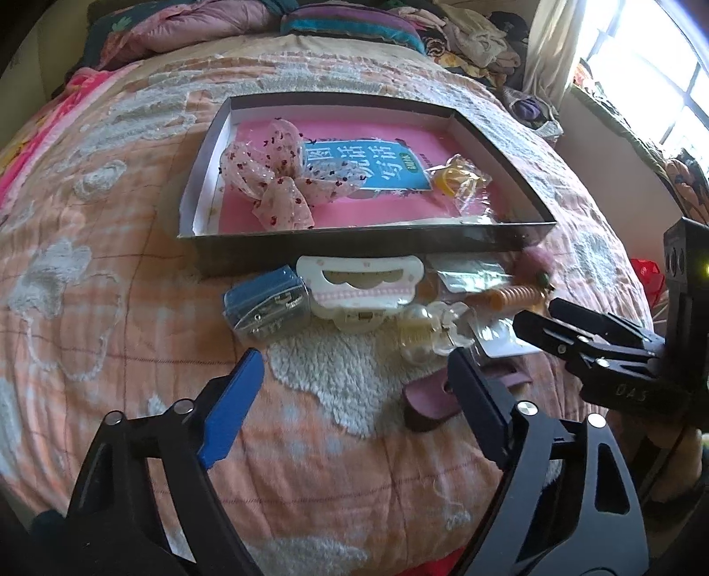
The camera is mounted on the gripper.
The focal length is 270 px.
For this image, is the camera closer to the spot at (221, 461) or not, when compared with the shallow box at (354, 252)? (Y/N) Y
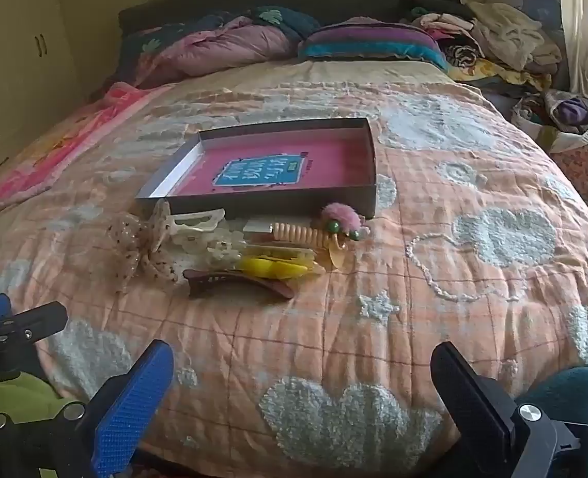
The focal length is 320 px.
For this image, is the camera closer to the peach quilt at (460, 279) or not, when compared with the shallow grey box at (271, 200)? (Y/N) Y
